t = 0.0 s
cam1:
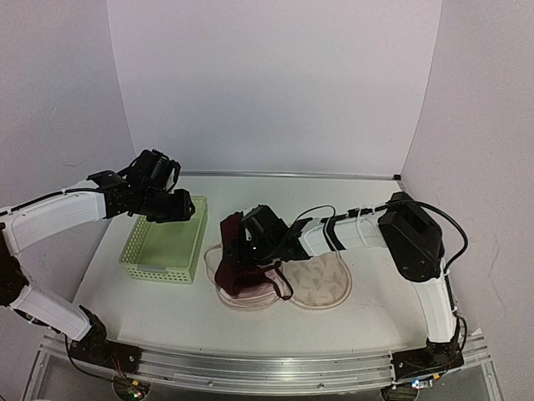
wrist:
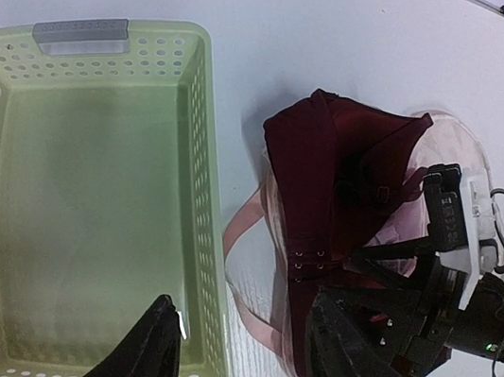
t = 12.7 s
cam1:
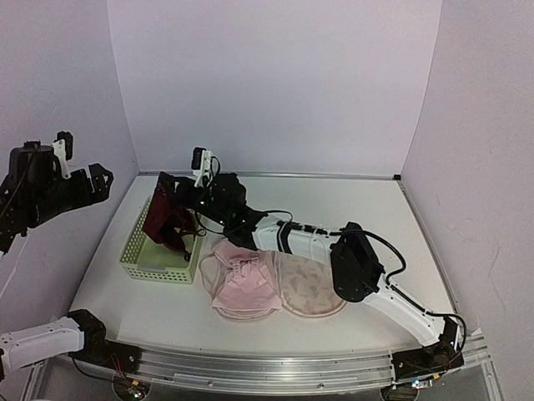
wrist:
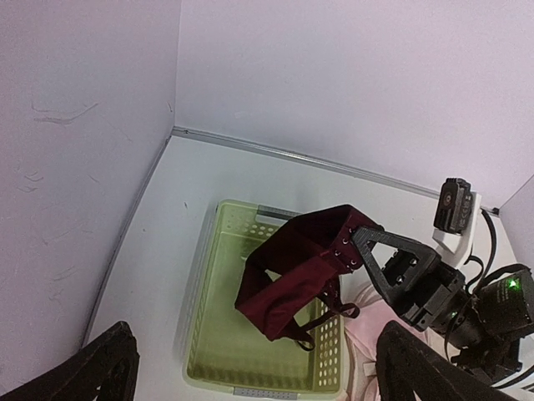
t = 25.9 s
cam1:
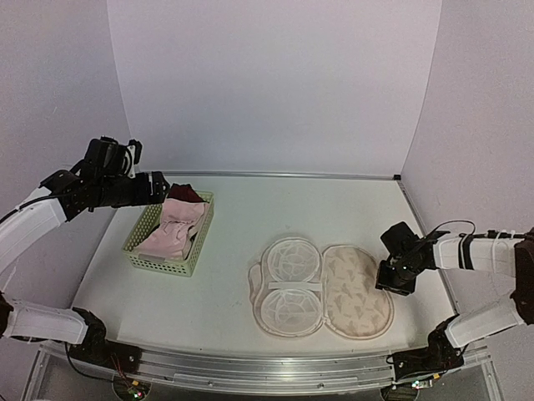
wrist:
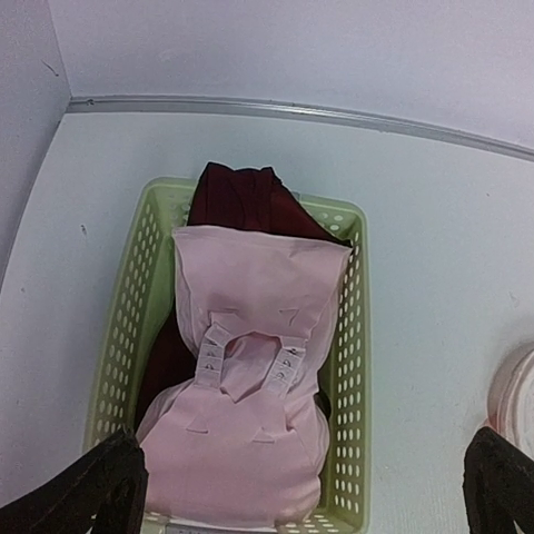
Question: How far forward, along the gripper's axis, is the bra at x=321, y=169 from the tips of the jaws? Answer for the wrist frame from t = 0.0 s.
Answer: 171mm ahead.

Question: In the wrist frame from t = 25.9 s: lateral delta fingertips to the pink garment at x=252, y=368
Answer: Best guess: 40mm to the left.

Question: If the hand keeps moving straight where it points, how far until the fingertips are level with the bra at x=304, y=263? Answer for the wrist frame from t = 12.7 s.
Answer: Looks like 158mm.

